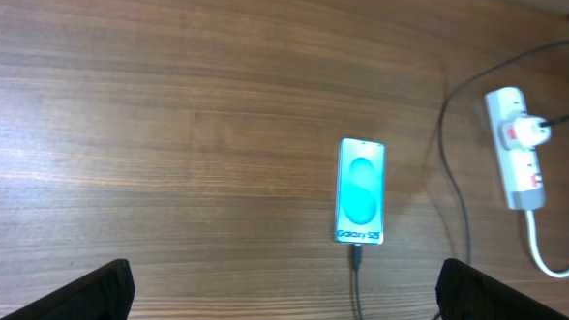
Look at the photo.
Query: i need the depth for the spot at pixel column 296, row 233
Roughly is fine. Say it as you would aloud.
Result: forty-one centimetres
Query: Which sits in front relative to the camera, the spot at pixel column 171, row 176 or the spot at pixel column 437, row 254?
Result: the spot at pixel column 171, row 176
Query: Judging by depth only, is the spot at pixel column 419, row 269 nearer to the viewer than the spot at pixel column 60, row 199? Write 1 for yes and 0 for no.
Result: 0
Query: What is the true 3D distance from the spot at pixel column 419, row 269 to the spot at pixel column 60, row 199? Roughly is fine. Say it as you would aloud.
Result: forty-seven centimetres
